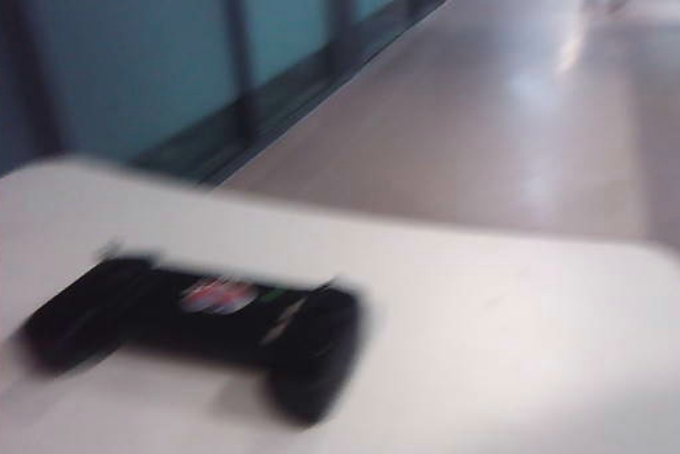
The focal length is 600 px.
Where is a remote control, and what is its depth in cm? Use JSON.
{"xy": [203, 326], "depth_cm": 41.7}
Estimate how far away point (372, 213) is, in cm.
215.6
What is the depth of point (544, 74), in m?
3.705
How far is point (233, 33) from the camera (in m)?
2.320
